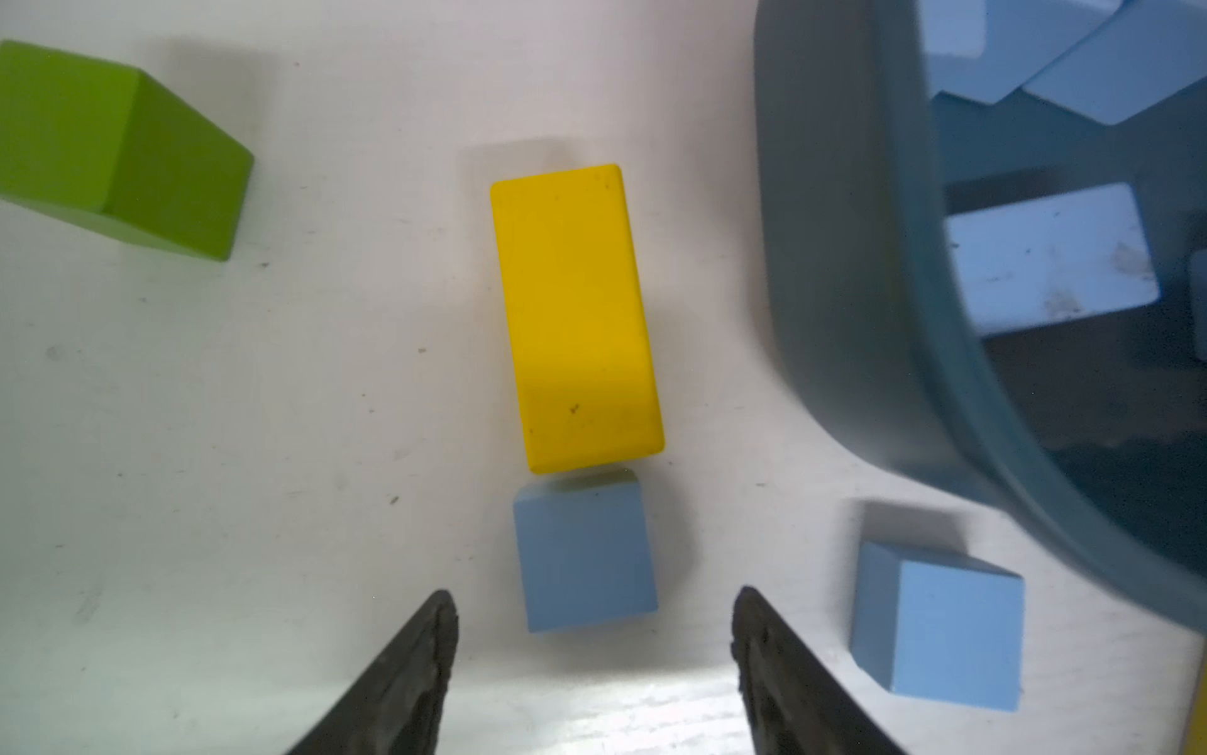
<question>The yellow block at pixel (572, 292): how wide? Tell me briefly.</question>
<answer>The span of the yellow block at pixel (572, 292) from edge to edge is 27 millimetres.</answer>
